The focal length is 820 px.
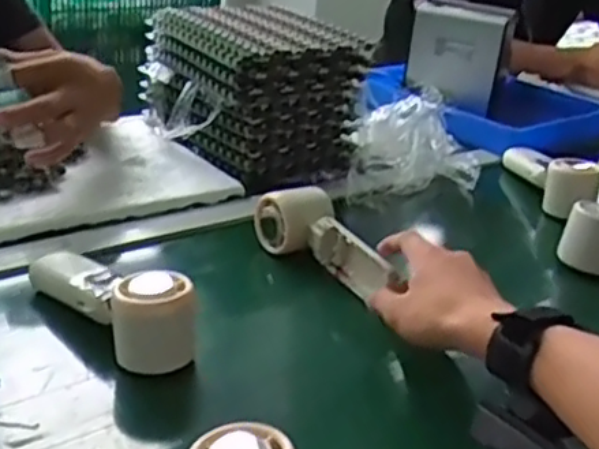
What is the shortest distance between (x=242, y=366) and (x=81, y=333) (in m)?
0.136

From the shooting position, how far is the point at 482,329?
479 millimetres

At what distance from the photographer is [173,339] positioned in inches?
22.19

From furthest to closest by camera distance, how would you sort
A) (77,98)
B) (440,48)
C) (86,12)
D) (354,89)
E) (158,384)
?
(86,12), (440,48), (354,89), (77,98), (158,384)

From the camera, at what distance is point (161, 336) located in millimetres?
562

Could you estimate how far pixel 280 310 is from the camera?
709mm

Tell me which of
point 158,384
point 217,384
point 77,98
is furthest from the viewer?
point 77,98

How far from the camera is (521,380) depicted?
458 millimetres

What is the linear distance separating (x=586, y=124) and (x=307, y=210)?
614 millimetres

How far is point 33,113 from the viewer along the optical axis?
749mm

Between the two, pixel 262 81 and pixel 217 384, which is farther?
pixel 262 81

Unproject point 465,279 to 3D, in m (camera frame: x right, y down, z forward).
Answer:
(0.112, 0.037, 0.546)

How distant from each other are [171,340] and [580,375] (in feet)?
0.910

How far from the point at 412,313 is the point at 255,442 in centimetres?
16.8

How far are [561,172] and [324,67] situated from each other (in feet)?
0.924

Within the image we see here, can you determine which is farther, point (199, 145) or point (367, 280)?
point (199, 145)

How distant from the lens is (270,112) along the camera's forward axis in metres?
0.896

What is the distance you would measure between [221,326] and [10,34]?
57.0 cm

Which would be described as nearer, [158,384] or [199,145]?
[158,384]

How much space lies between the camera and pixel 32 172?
0.803m

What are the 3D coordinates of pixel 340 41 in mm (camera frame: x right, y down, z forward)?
(46, -205, 915)

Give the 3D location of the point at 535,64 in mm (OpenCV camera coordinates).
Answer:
(434, -293, 1491)

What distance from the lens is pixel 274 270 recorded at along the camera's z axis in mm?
745
